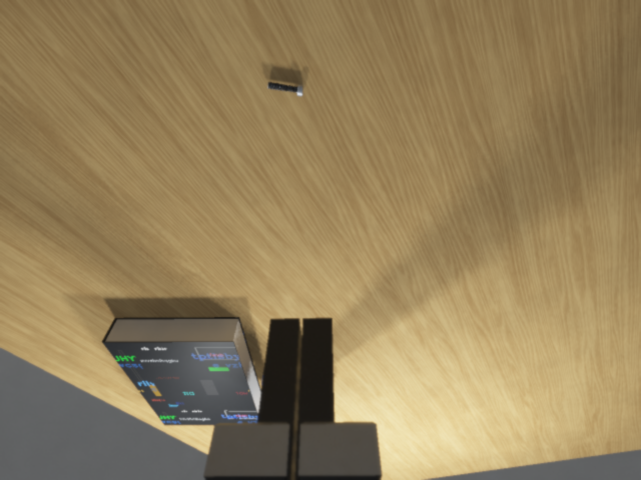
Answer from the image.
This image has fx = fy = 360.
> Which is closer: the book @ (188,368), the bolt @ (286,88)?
the bolt
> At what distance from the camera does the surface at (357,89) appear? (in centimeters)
24.7cm
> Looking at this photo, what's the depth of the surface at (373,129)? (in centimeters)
26.5cm
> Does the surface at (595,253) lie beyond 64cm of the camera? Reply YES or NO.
NO
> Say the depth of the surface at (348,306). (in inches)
15.7in
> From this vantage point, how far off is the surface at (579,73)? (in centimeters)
23.7cm
